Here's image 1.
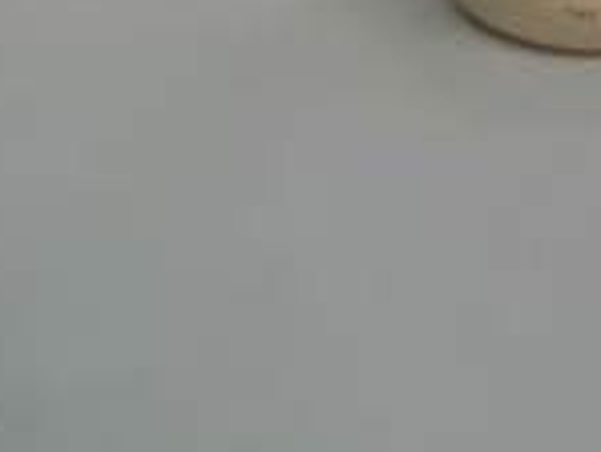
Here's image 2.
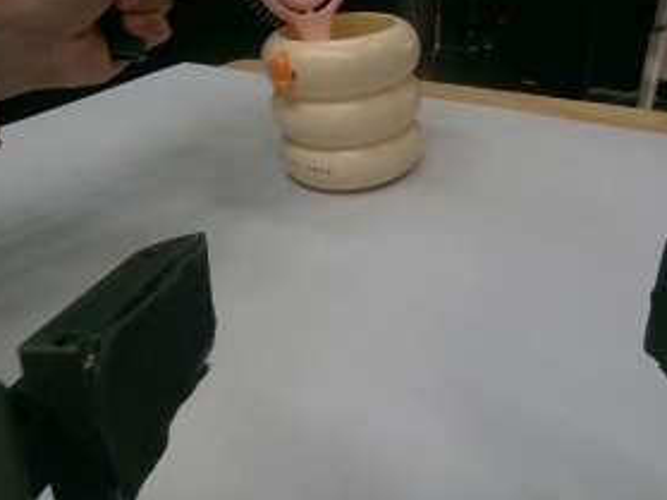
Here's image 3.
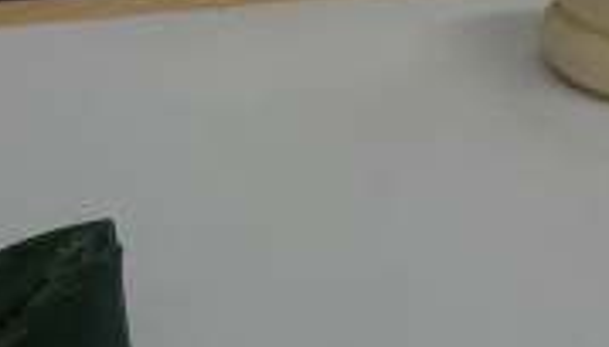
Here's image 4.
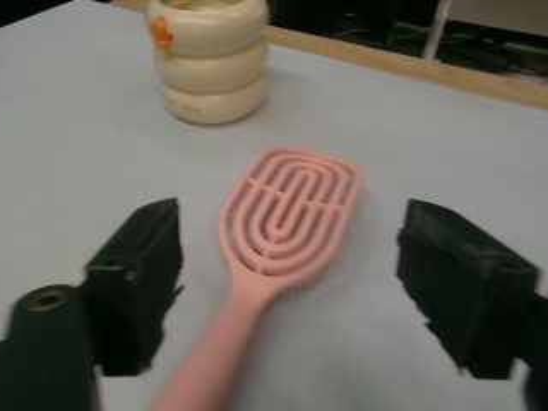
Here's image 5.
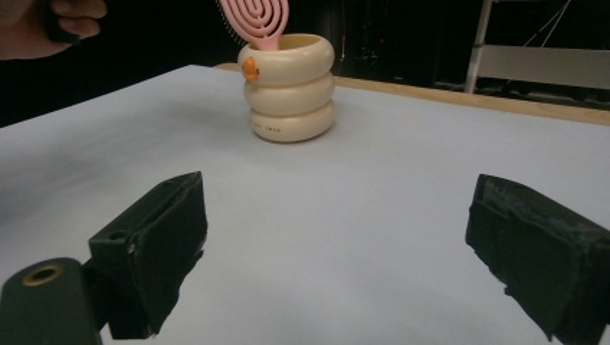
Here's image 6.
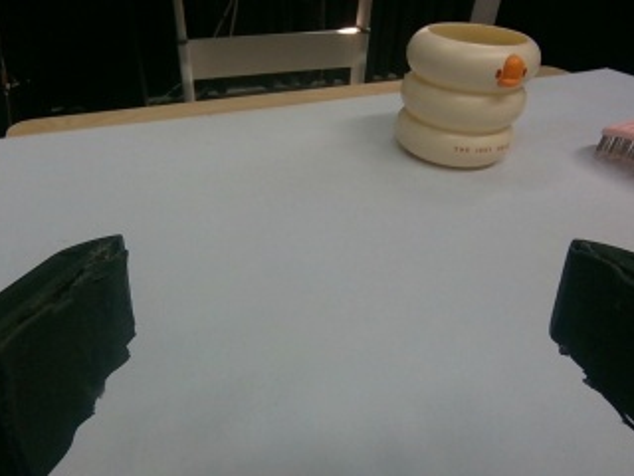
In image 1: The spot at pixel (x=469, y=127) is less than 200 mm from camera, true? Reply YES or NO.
NO
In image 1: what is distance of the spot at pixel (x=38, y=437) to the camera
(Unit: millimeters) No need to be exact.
The camera's distance to the spot at pixel (x=38, y=437) comes out to 203 mm.
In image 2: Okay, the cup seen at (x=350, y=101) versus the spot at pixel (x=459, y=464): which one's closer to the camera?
The nearer to the camera, of the cup seen at (x=350, y=101) and the spot at pixel (x=459, y=464), is the spot at pixel (x=459, y=464).
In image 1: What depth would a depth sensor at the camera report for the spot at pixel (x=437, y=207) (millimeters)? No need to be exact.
From where the picture was taken, the spot at pixel (x=437, y=207) is about 278 mm away.
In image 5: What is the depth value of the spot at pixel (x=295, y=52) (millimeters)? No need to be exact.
Seen from the camera, the spot at pixel (x=295, y=52) lies at a depth of 297 mm.
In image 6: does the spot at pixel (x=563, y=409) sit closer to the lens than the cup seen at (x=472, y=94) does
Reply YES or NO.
YES
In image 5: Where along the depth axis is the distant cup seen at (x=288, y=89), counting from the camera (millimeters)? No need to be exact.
From the lens, the distant cup seen at (x=288, y=89) is about 312 mm away.
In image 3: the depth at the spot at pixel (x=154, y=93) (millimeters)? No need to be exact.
The camera sees the spot at pixel (x=154, y=93) at a depth of 370 mm.
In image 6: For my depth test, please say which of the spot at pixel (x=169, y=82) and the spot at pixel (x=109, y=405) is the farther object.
Looking at the spot at pixel (x=169, y=82) and the spot at pixel (x=109, y=405), the one further back is the spot at pixel (x=169, y=82).
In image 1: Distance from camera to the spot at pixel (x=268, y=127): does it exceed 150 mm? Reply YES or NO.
YES
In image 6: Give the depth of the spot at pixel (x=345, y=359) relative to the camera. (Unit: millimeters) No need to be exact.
The image puts the spot at pixel (x=345, y=359) at a depth of 210 mm.
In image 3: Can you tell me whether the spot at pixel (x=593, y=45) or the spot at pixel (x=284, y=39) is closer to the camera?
Comparing the spot at pixel (x=593, y=45) with the spot at pixel (x=284, y=39), the nearer to the camera is the spot at pixel (x=593, y=45).
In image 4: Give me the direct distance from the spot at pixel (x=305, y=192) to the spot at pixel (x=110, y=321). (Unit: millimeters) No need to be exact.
Between the spot at pixel (x=305, y=192) and the spot at pixel (x=110, y=321), the distance is 174 mm.
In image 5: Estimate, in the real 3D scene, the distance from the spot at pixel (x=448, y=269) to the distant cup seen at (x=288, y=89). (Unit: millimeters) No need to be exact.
The real-world distance between the spot at pixel (x=448, y=269) and the distant cup seen at (x=288, y=89) is approximately 213 mm.
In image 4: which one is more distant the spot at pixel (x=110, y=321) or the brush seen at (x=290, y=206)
Out of the spot at pixel (x=110, y=321) and the brush seen at (x=290, y=206), the one further from the camera is the brush seen at (x=290, y=206).
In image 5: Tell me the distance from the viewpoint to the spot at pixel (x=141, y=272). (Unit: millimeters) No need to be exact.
The estimated depth of the spot at pixel (x=141, y=272) from the camera is 61 mm.
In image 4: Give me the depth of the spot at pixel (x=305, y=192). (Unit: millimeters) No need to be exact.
The image puts the spot at pixel (x=305, y=192) at a depth of 231 mm.
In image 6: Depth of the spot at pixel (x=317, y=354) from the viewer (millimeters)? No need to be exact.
The distance between the lens and the spot at pixel (x=317, y=354) is 212 mm.
